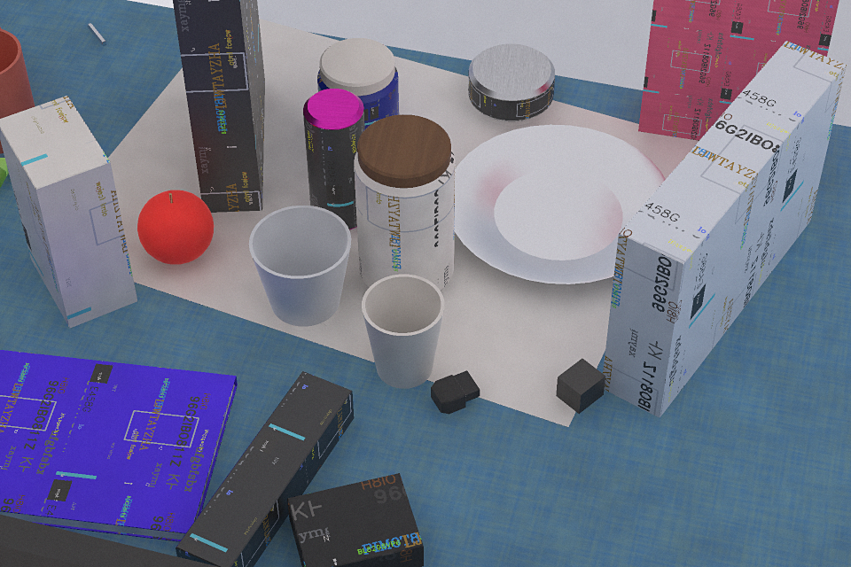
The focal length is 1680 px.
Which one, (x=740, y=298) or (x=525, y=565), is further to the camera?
(x=740, y=298)

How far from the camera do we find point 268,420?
53.31 inches

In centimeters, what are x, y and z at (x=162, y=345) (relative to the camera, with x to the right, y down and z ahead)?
(-22.8, 5.3, 145.9)

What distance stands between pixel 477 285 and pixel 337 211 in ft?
0.475

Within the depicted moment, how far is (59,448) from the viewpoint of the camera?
4.483 ft

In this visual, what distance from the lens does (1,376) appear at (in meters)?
1.418

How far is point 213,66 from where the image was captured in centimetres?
144.0

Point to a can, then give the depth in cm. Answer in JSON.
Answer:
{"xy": [333, 150], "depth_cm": 147.1}

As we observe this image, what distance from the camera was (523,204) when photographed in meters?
1.568

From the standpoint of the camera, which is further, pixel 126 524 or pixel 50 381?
pixel 50 381

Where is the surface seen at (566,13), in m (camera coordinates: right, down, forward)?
(0.235, -0.449, 2.801)

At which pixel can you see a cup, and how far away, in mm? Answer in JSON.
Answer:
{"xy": [403, 314], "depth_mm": 1429}

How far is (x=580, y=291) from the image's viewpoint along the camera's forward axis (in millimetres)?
1498

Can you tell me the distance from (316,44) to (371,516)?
0.611 metres

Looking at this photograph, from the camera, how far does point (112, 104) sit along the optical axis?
1.673 meters

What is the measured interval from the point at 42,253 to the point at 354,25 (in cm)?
140.7

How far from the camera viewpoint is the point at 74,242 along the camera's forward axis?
140.6 centimetres

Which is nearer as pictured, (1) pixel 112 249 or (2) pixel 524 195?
(1) pixel 112 249

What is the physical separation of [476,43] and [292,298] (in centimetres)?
139.0
